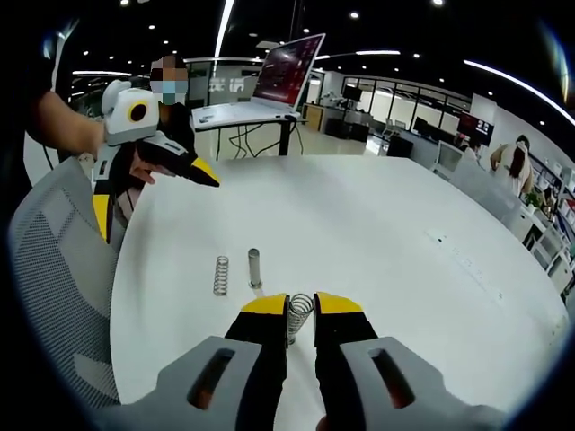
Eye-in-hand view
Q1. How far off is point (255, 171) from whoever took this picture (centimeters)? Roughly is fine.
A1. 49 centimeters.

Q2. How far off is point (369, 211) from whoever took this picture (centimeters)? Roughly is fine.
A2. 39 centimeters.

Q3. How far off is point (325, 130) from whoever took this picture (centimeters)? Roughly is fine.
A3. 474 centimeters.

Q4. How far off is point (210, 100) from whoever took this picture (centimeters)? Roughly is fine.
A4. 442 centimeters.

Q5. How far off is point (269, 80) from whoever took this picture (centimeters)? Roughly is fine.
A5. 53 centimeters.

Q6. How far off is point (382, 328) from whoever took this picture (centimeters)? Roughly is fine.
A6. 18 centimeters.

